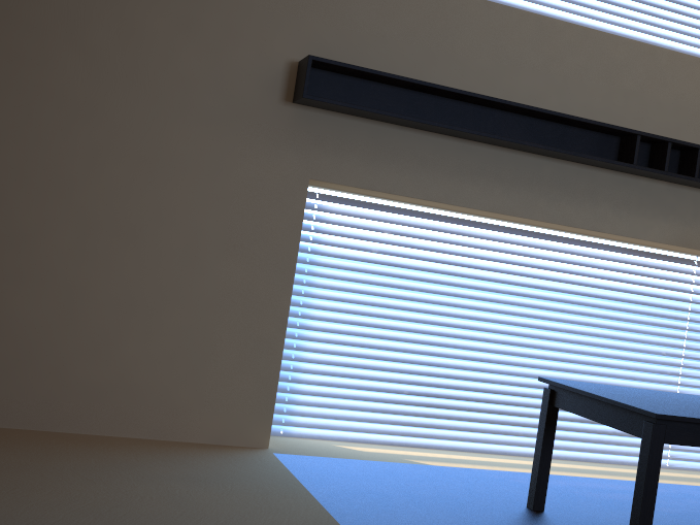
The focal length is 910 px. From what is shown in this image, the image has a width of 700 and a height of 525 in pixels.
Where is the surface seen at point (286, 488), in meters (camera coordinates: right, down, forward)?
(-0.27, 0.97, 3.93)

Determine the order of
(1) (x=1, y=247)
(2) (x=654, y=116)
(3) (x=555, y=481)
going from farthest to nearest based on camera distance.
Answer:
1. (2) (x=654, y=116)
2. (3) (x=555, y=481)
3. (1) (x=1, y=247)

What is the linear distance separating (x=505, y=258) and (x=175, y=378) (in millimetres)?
2101

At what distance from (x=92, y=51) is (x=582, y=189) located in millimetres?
2748

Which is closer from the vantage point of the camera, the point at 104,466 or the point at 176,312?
the point at 104,466

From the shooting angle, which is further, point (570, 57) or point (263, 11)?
point (570, 57)

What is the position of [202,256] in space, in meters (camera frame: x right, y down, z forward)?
(-0.73, -0.03, 4.56)

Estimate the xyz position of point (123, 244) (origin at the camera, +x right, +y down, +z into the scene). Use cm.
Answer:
(-109, -8, 445)

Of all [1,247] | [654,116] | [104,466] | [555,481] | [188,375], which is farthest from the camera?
[654,116]

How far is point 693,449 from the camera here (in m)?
5.92

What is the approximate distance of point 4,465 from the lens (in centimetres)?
366

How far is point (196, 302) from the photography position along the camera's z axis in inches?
179

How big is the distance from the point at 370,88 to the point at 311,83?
317 mm

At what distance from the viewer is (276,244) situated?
4.67 meters

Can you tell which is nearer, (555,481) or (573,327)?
(555,481)

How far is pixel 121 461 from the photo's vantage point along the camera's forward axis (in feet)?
13.1

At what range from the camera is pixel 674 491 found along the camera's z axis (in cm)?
511

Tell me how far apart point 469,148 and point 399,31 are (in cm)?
73

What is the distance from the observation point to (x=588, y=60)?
5173mm

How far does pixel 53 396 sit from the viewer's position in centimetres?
437

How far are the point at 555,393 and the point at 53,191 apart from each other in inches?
99.2

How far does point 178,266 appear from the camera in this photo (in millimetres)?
4528

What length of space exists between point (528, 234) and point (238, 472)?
93.5 inches
